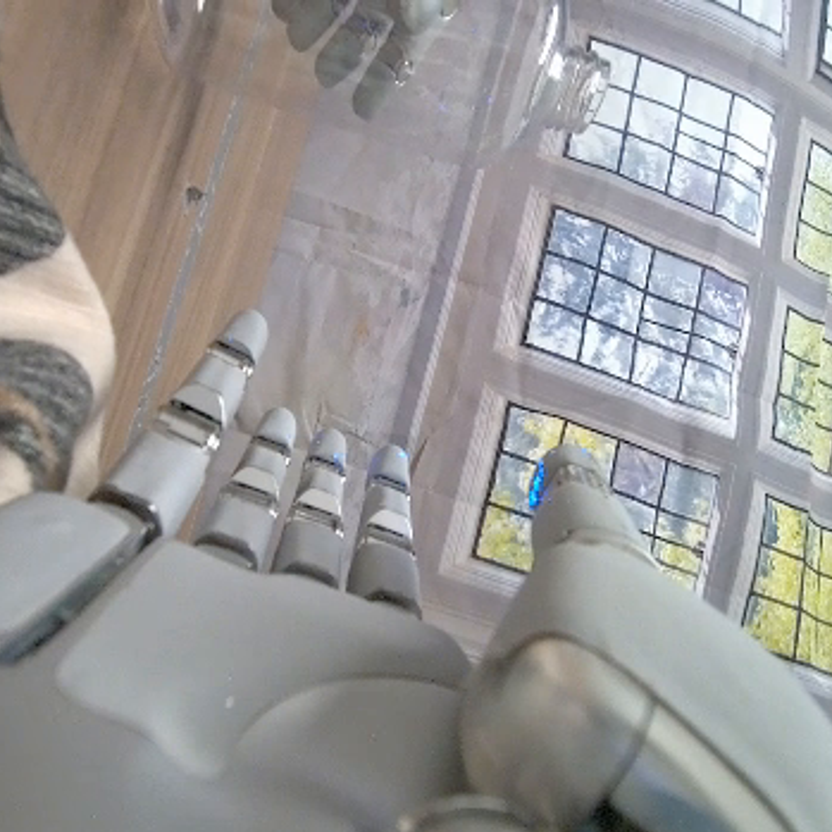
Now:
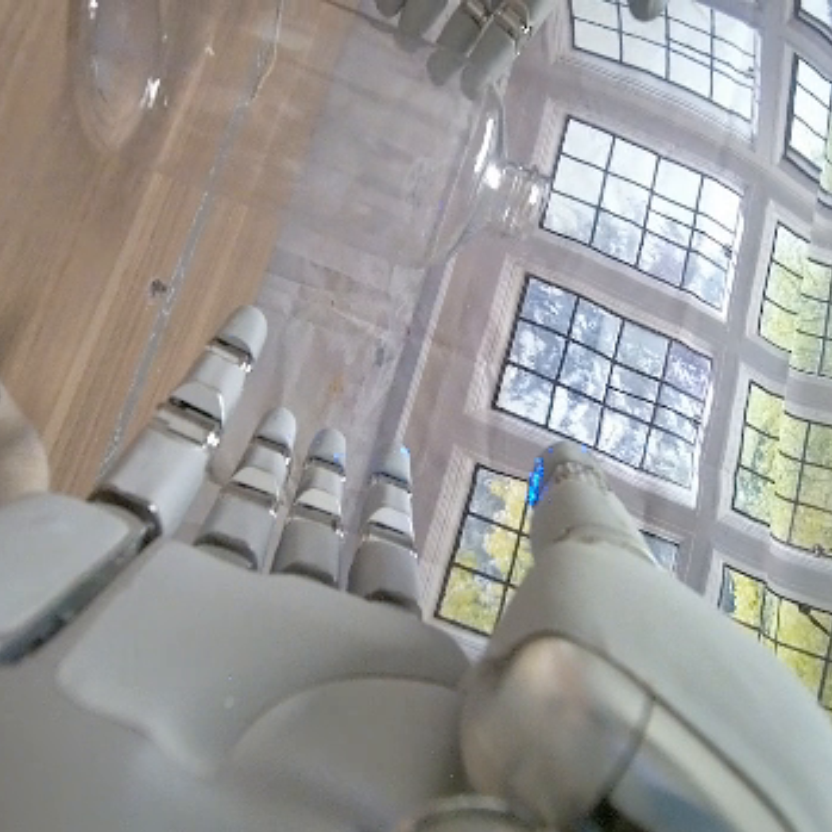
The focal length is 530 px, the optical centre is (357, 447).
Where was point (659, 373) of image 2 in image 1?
[693, 302]
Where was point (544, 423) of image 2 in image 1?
[576, 358]
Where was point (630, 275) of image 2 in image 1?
[660, 201]
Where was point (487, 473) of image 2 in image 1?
[519, 411]
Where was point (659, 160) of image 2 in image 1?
[687, 80]
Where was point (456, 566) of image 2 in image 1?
[491, 505]
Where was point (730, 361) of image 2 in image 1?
[766, 287]
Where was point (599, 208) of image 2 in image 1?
[625, 132]
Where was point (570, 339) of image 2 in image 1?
[600, 271]
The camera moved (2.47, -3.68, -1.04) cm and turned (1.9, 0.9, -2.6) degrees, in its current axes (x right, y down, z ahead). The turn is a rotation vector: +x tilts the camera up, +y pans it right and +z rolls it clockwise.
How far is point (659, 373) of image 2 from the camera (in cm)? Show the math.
In image 1: (693, 302)
Lens distortion: small, but non-square pixels can throw off triangulation
Estimated depth ≈ 66.2 cm
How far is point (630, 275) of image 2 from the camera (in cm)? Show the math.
In image 1: (660, 201)
Lens distortion: small, but non-square pixels can throw off triangulation
Estimated depth ≈ 67.4 cm
